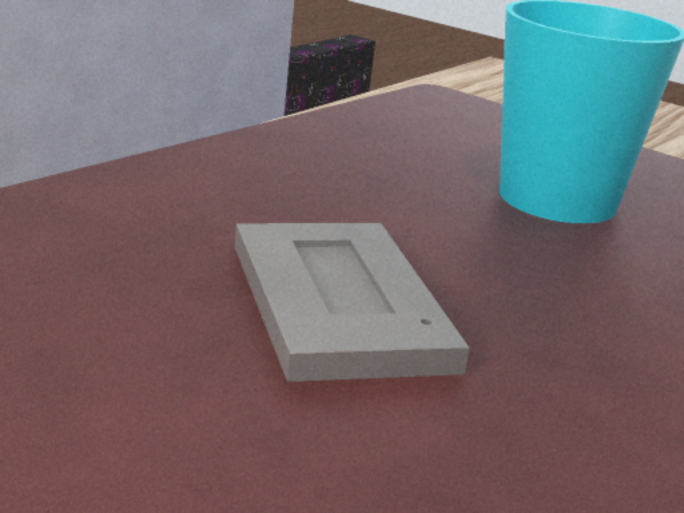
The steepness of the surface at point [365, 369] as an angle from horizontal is 90 deg.
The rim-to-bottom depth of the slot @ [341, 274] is 0.003 m.
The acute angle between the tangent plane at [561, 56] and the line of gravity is 8 deg.
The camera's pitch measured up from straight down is 66 deg.
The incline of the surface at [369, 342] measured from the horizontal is 1 deg.
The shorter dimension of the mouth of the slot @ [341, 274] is 0.026 m.
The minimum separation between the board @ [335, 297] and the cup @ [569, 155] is 0.097 m.
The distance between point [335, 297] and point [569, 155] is 0.168 m.
